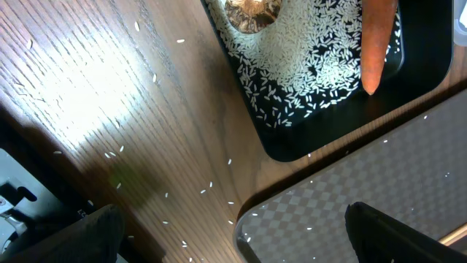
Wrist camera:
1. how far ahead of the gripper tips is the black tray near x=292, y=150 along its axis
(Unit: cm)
about 11.6 centimeters
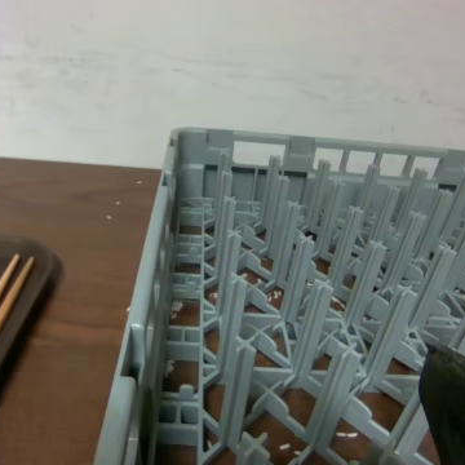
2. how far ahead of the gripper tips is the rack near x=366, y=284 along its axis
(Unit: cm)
about 21.3 centimeters
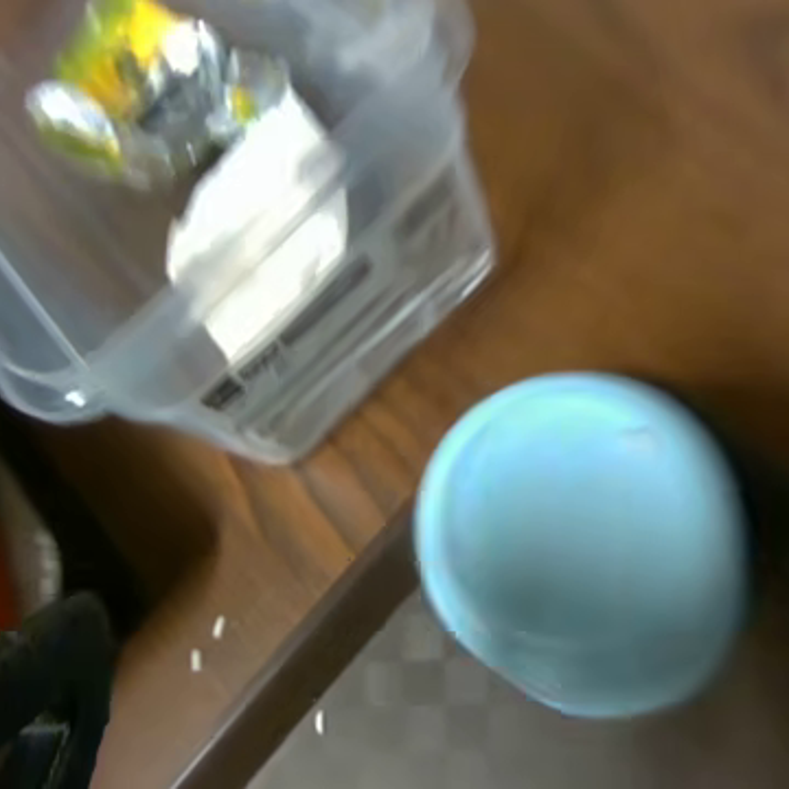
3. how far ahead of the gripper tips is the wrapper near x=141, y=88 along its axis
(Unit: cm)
about 24.5 centimeters
